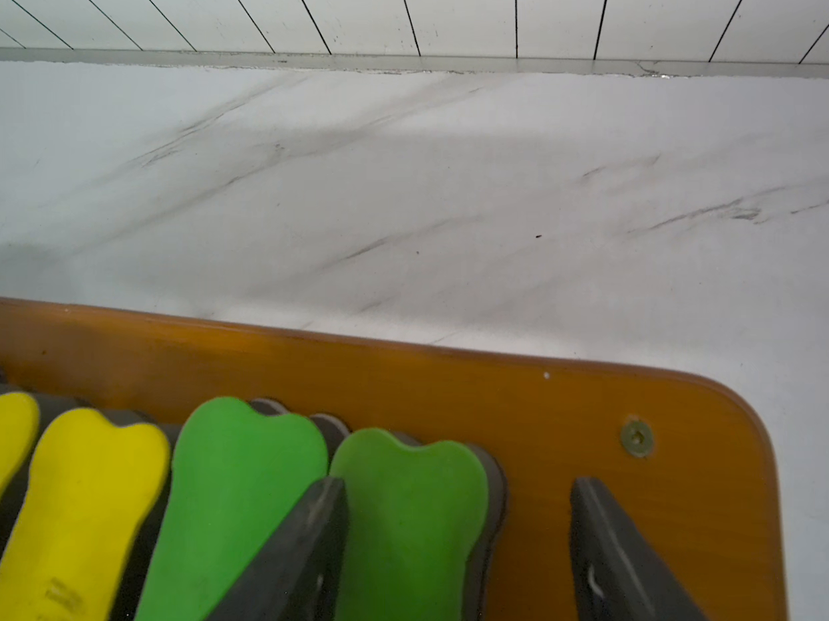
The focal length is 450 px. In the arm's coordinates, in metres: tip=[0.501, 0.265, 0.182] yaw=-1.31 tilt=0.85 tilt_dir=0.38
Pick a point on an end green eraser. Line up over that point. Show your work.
End green eraser: at (416, 512)
Spot straight below the gripper: (459, 504)
Offset right in the image ≈ -0.009 m
Offset up in the image ≈ -0.001 m
Image right, in the arm's axes = (cos(yaw), sin(yaw)) = (cos(-1.31), sin(-1.31)) = (0.258, -0.966)
Image up, in the arm's axes = (-sin(yaw), cos(yaw)) = (0.966, 0.258)
Move = offset right · image right + offset up · image up = -0.009 · (0.258, -0.966) + (-0.001) · (0.966, 0.258) = (-0.003, 0.008) m
Target = tip + move = (0.501, 0.265) + (-0.003, 0.008) = (0.498, 0.273) m
Length of the move = √((-0.003)² + 0.008²) = 0.009 m
Already lined up (within 0.02 m)? 0.009 < 0.02, so yes
